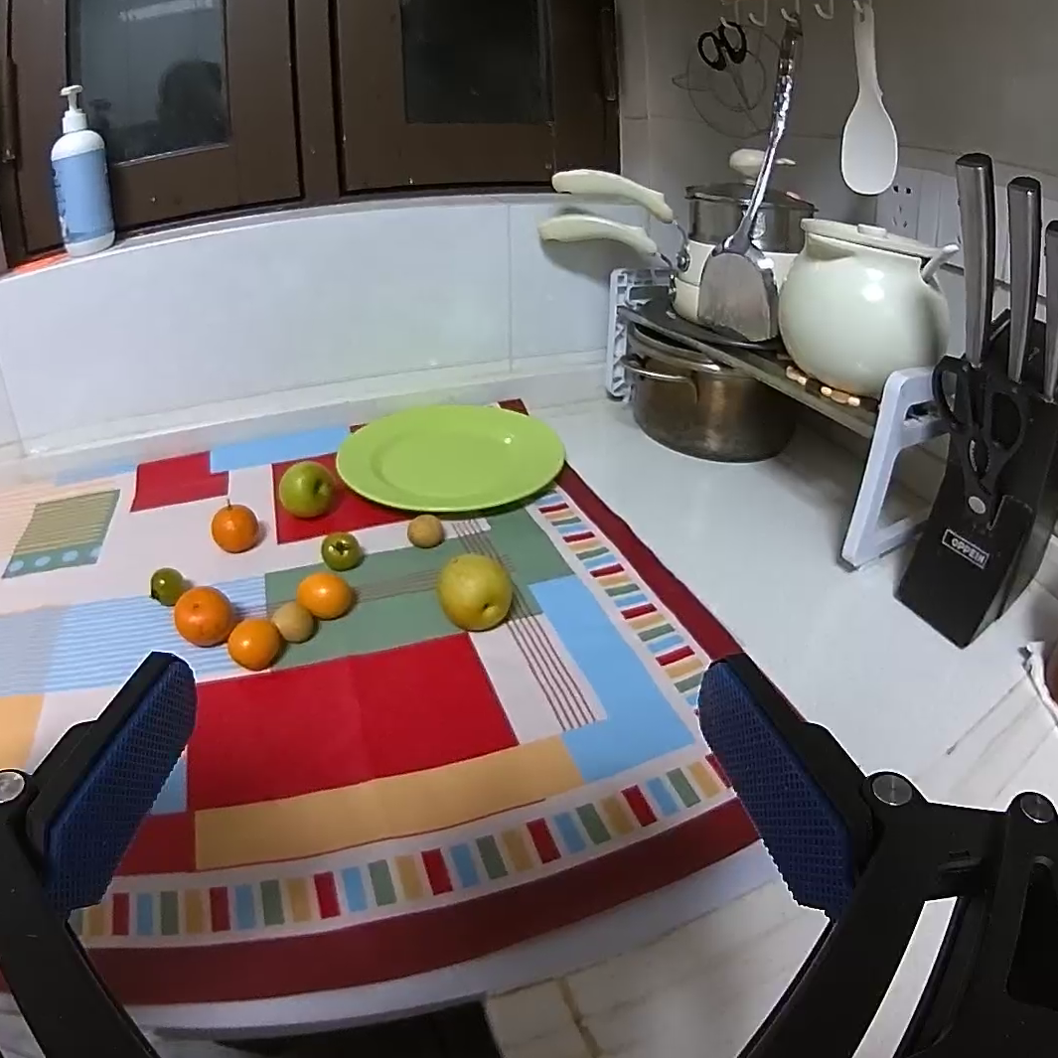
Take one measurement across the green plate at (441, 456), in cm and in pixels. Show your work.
True size ~ 21.8 cm
Edges: (337, 459), (563, 459)
Size in pixels = 563 - 337 = 226 px
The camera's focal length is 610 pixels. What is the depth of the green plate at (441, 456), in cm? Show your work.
Distance from the camera = focal length * true size / size in pixels = 610 * 21.8 / 226 = 58.8 cm
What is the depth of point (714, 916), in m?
0.207
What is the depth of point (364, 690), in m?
0.355
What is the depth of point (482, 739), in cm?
32.0
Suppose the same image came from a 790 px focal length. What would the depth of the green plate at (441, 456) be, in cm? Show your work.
Distance from the camera = focal length * true size / size in pixels = 790 * 21.8 / 226 = 76.2 cm
